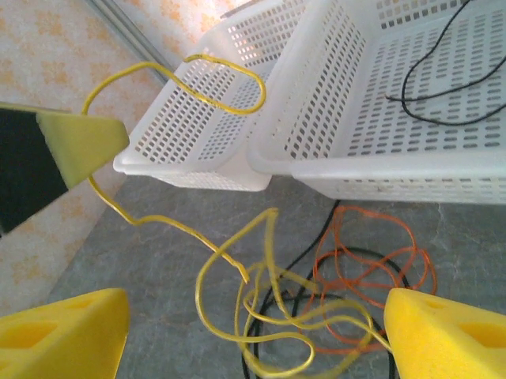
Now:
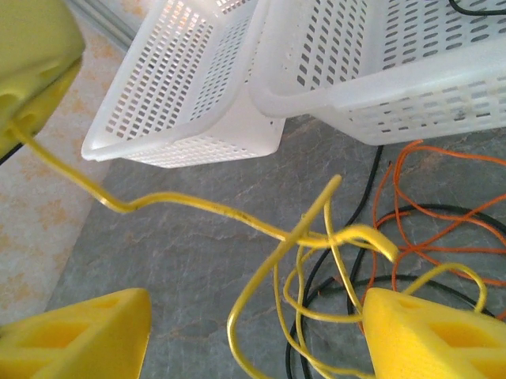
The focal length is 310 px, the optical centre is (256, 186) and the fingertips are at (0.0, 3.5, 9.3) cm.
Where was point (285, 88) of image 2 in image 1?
[270, 153]
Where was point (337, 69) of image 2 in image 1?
[313, 146]
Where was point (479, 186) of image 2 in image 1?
[394, 239]
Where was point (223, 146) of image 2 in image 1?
[225, 179]
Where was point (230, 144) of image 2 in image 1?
[230, 179]
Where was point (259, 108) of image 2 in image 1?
[249, 164]
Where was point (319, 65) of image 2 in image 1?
[297, 143]
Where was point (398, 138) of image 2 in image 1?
[346, 197]
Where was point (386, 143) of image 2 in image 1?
[341, 198]
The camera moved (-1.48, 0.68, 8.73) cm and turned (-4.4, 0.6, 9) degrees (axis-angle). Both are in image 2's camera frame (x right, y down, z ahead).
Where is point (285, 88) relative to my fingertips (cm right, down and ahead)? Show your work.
In image 1: (270, 153)
Lens distortion: small
With the camera's turn undone = (270, 153) rotated by (4.4, -0.6, -9) degrees = (260, 127)
Shift in y = 127 - 88 = 39 px
Pixels from centre = 127 - 186 = -59 px
Depth = (focal length × move down - pixels from centre × move ahead) / shift = (310 × 0.68 - (-59) × 8.73) / 39 = (210.8 - (-515.07)) / 39 = 725.87 / 39 = 18.6 cm
Right of the camera = (x - centre x) × depth / focal length = (285 - 256) × 18.6 / 310 = 1.7 cm
Down from the camera = (y - centre y) × depth / focal length = (88 - 186) × 18.6 / 310 = -5.9 cm
From the fingertips = (right, down, depth) - fingertips = (1.7, -5.9, 18.6) - (0.0, 3.5, 9.3) = (1.7, -9.4, 9.3) cm
Between the fingers? no
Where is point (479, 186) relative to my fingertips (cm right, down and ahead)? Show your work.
In image 1: (394, 239)
Lens distortion: small
With the camera's turn undone = (394, 239) rotated by (4.4, -0.6, -9) degrees = (394, 193)
Shift in x = 394 - 479 = -85 px
Pixels from centre = 394 - 256 = 138 px
Depth = (focal length × move right - pixels from centre × move ahead) / shift = (310 × (-1.48) - 138 × 8.73) / (-85) = (-458.8 - 1204.74) / (-85) = -1663.54 / (-85) = 19.6 cm
Right of the camera ≈ 14.3 cm
Down from the camera ≈ 0.0 cm
From the fingertips = (right, down, depth) - fingertips = (14.3, 0.0, 19.6) - (0.0, 3.5, 9.3) = (14.3, -3.5, 10.3) cm
Between the fingers? no
